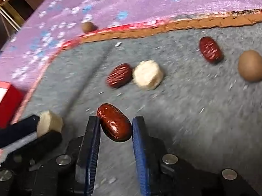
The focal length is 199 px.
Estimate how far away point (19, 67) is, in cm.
39.0
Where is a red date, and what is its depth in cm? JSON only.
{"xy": [113, 122], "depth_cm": 11.7}
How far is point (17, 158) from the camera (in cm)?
12.7
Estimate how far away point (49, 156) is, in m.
0.18
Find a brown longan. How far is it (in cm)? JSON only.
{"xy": [251, 65], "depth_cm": 12.3}
